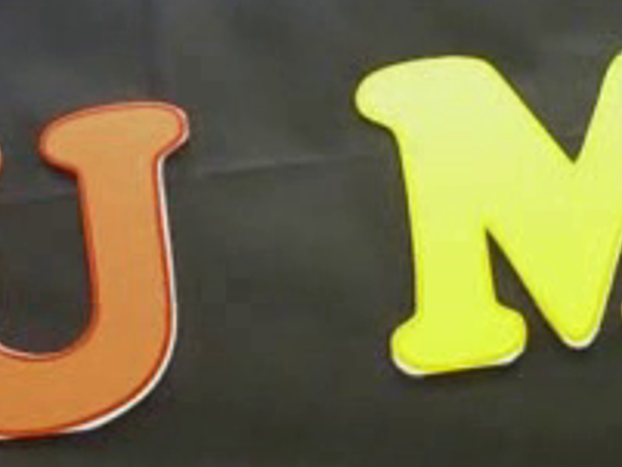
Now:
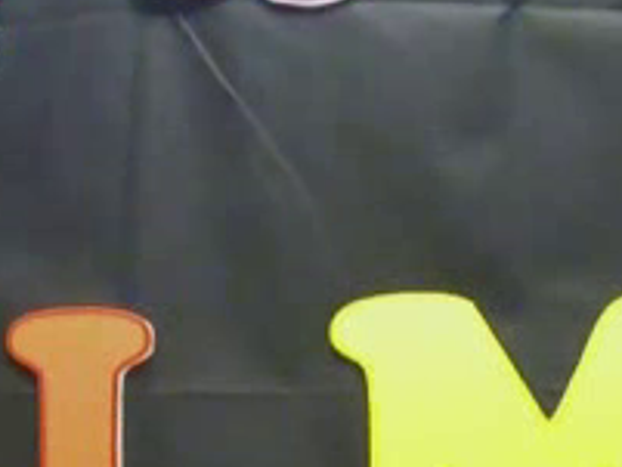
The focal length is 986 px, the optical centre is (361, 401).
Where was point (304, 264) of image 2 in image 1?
[323, 42]
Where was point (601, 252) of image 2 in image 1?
[603, 11]
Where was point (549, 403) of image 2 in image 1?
[572, 148]
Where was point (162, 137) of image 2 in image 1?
out of view
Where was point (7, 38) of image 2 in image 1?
out of view
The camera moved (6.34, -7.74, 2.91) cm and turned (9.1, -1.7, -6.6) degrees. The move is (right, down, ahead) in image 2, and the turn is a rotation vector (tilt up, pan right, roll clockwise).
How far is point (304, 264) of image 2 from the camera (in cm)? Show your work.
In image 1: (323, 42)
Lens distortion: too large to triangulate
Depth ≈ 72.2 cm
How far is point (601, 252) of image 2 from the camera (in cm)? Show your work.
In image 1: (603, 11)
Lens distortion: too large to triangulate
Depth ≈ 72.7 cm
